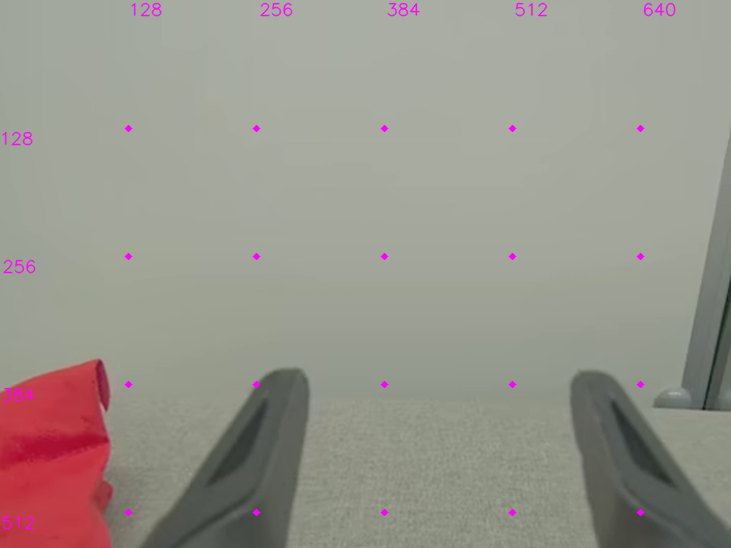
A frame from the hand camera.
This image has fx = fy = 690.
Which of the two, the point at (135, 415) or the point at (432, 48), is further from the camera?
point at (432, 48)

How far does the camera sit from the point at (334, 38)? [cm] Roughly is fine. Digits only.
66

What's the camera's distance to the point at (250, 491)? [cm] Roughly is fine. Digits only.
8

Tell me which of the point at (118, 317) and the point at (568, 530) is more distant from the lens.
point at (118, 317)

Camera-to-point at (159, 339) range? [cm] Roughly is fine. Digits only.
79

